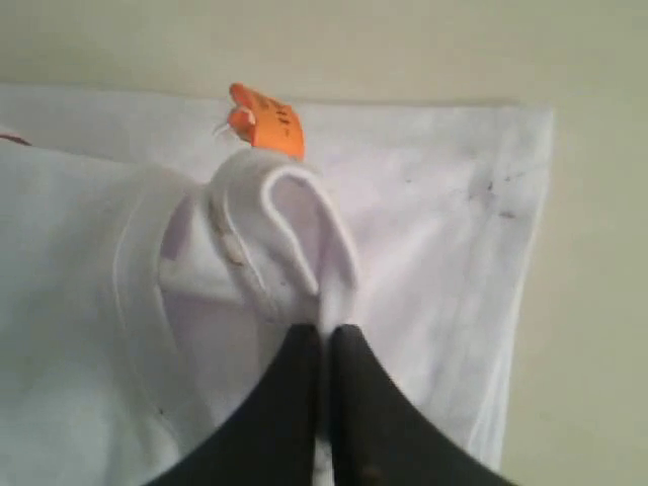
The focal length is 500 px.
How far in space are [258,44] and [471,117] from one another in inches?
4.20

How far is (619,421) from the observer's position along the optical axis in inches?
7.39

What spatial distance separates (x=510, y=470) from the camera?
0.638ft

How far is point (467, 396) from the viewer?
192 mm

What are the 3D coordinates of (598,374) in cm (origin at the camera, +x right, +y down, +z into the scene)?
(10.5, 5.7, 19.1)

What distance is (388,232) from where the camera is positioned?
20.6cm

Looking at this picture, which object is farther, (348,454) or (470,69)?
(470,69)

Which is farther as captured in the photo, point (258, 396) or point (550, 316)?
point (550, 316)

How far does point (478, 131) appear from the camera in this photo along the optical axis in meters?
0.21

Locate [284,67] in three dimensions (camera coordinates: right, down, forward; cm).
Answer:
(-1.8, -7.4, 23.7)

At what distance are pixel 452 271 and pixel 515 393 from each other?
0.172 ft

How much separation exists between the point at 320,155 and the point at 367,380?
14.2cm

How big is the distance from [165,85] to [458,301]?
17.4cm

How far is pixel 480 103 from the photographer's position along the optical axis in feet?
0.70

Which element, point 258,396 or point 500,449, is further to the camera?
point 500,449

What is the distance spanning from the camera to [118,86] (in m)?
0.26

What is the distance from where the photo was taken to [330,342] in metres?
0.11

